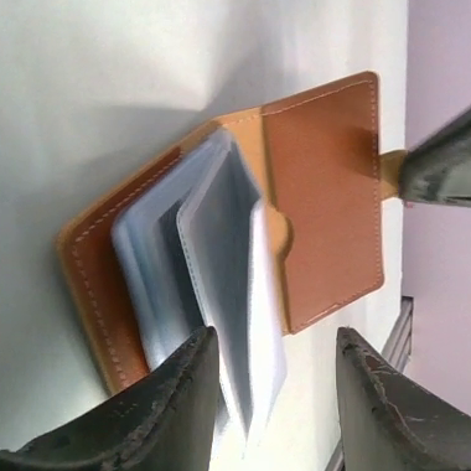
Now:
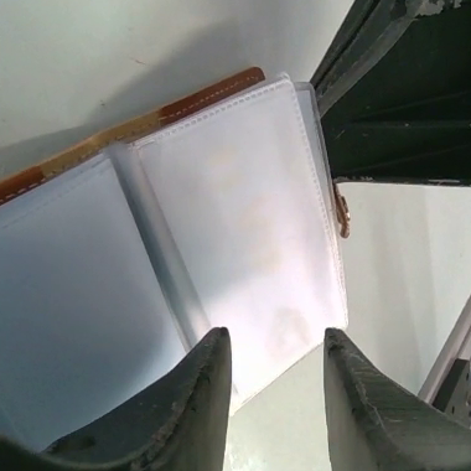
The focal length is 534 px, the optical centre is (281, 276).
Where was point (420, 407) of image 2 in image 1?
on the gripper
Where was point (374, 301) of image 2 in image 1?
[335, 319]
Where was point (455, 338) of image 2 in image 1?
hidden
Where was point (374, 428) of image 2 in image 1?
on the gripper
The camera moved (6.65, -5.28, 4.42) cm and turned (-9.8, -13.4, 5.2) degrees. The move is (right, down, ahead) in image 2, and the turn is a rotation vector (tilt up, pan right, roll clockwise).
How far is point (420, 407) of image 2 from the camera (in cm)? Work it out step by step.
Match in image 1: it moves with the camera, so can't triangulate
Depth by eye ~ 8.9 cm
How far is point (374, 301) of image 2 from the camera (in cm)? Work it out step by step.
Match in image 1: (335, 319)
Lens distortion: small
Corrected for the turn = (335, 319) rotated by (9.8, 13.4, -5.2) degrees = (467, 216)
Shift in x = 467 - 374 = 93 px
Pixels from centre = 467 - 281 = 186 px
Depth = (focal length * move right - pixels from centre * move ahead) / shift = (534 * 6.65 - 186 * 4.42) / 93 = (3551.1 - 822.12) / 93 = 2728.98 / 93 = 29.3 cm
